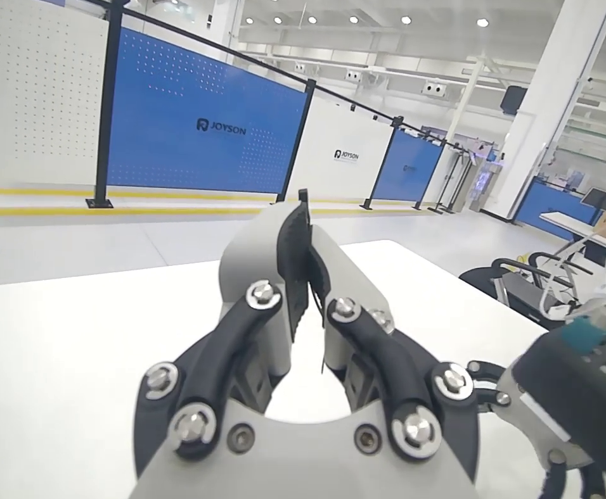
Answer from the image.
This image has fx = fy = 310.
> Distance between the tabletop at column 49, row 335 and the point at column 294, row 145 please
Measure in feet.
~8.2 ft
> Can you tell how far the point at column 90, row 127 is from the camera, in feet?
~5.2 ft
> Looking at this photo, is the point at column 2, row 344 farther from the camera than the point at column 147, row 227? Yes or no?
no
> Can you tell how much farther the camera is from the tabletop at column 49, row 335 than from the point at column 125, row 488, in feet?
~0.3 ft
> What's the depth to the point at column 364, row 7, in feet?
~20.9 ft
> Tell me if the point at column 60, row 52 is beyond 10 ft from the camera. Yes or no?
no
> what depth is the point at column 294, row 145 at
Measure in feet.
~8.5 ft
